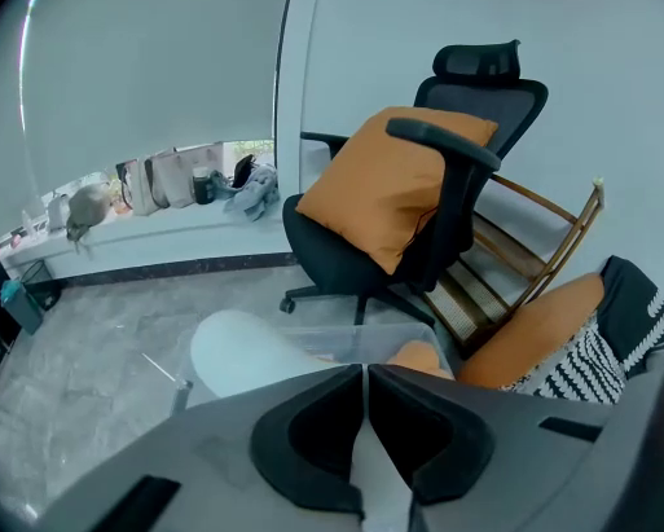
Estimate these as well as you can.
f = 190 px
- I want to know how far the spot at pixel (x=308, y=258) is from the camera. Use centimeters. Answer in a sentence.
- The spot at pixel (x=308, y=258) appears at a camera distance of 45.2 centimeters.
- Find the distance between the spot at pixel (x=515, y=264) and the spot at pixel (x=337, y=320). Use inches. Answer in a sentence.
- A string stretched from the spot at pixel (x=515, y=264) to the spot at pixel (x=337, y=320) would measure 27.9 inches.
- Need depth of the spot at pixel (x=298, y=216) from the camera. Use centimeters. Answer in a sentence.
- The spot at pixel (x=298, y=216) appears at a camera distance of 59.1 centimeters.
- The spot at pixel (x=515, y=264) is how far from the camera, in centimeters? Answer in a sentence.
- The spot at pixel (x=515, y=264) lies at roughly 46.7 centimeters from the camera.
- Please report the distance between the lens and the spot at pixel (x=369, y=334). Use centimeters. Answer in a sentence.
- Relative to the camera, the spot at pixel (x=369, y=334) sits at a depth of 46.8 centimeters.
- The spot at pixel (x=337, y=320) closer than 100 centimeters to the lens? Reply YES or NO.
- YES
